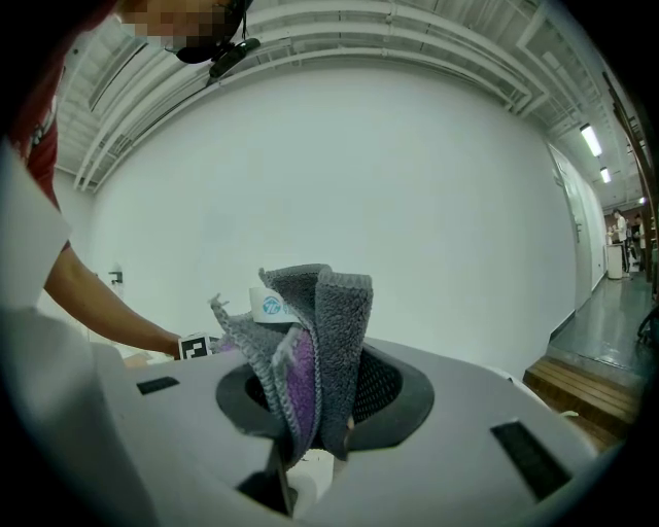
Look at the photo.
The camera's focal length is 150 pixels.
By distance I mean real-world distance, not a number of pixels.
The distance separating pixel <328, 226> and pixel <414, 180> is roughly 45 centimeters.
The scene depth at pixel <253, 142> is 66 centimeters.
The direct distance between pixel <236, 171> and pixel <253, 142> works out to 19 centimeters.
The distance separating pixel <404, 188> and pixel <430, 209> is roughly 15 centimeters.
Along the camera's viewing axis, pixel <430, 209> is 60 centimeters out.
